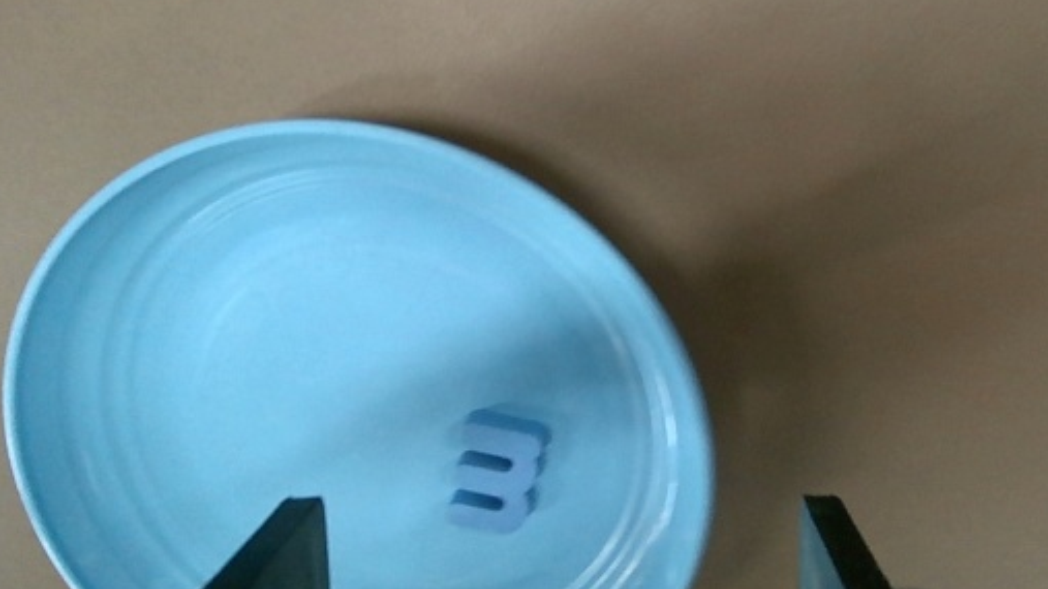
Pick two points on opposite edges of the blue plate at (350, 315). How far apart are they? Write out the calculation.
True size ≈ 19.0 cm
Edges: (7, 409), (701, 409)
Size in the image = 701 − 7 = 694 px
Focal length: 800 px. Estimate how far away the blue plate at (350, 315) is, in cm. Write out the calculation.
Depth = focal length × true size ÷ size in the image = 800 × 19.0 ÷ 694 = 21.9 cm
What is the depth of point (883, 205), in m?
0.216
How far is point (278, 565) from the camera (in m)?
0.129
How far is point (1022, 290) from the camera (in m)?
0.220
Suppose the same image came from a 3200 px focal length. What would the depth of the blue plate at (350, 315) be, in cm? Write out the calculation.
Depth = focal length × true size ÷ size in the image = 3200 × 19.0 ÷ 694 = 87.6 cm
